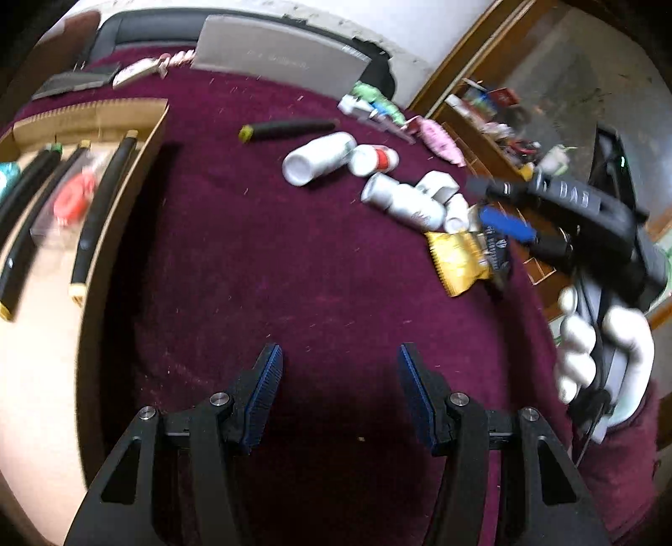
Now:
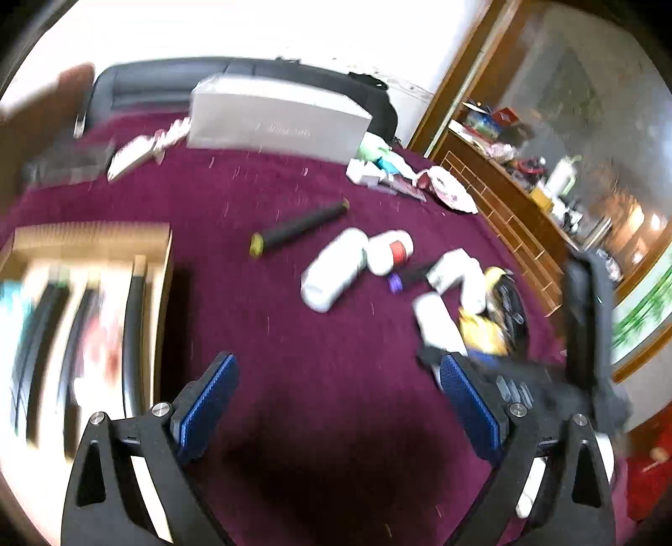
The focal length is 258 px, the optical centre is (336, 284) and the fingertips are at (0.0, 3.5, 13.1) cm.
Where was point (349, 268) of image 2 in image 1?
[335, 150]
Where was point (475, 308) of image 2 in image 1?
[458, 227]
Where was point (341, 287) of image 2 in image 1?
[323, 166]
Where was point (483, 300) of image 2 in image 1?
[466, 221]
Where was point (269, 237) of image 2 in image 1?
[258, 128]
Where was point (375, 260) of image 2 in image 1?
[358, 161]
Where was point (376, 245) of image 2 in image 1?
[362, 150]
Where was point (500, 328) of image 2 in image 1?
[482, 251]
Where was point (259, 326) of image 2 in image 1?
[237, 189]
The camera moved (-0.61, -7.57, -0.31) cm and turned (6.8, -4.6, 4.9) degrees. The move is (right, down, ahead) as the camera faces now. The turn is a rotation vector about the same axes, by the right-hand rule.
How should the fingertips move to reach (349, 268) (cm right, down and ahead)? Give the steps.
In image 1: (335, 150)
Lens distortion: too large to triangulate
Estimated depth ≈ 22.4 cm
Right of the camera = (x - centre x) · depth / focal length = (349 - 336) · 22.4 / 258 = 1.1 cm
Down from the camera = (y - centre y) · depth / focal length = (268 - 284) · 22.4 / 258 = -1.4 cm
Offset = (right, down, depth) - fingertips = (1.1, -1.4, 22.4) - (0.0, 3.5, 13.1) = (1.1, -4.9, 9.3) cm
If I closed now, would that point be between the fingertips? no
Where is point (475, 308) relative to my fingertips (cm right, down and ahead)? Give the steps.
In image 1: (458, 227)
Lens distortion: too large to triangulate
Estimated depth ≈ 27.3 cm
Right of the camera ≈ 16.5 cm
Down from the camera ≈ 2.8 cm
Offset = (right, down, depth) - fingertips = (16.5, 2.8, 27.3) - (0.0, 3.5, 13.1) = (16.5, -0.7, 14.2) cm
If I closed now, would that point be between the fingertips? no
